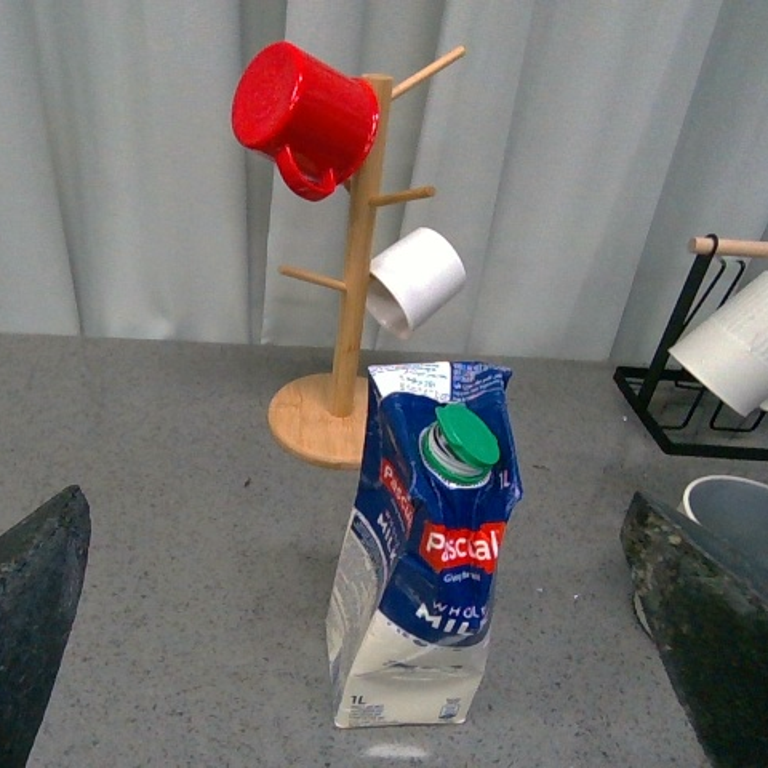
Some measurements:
Would the red mug @ (301,109) remain out ahead of the end effector after it moves 0.6 meters forward? (Y/N) N
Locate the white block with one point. No white block in view, so I can't say.
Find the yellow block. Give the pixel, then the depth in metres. I don't see a yellow block.
